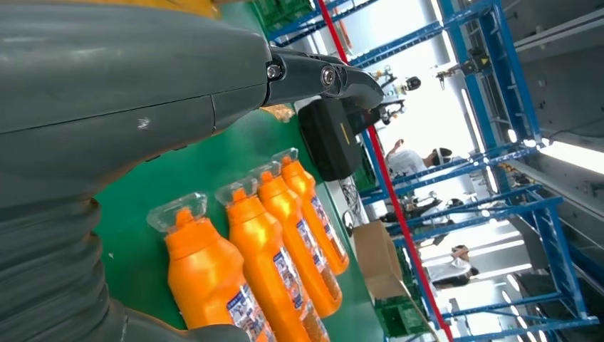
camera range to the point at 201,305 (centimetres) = 27.8
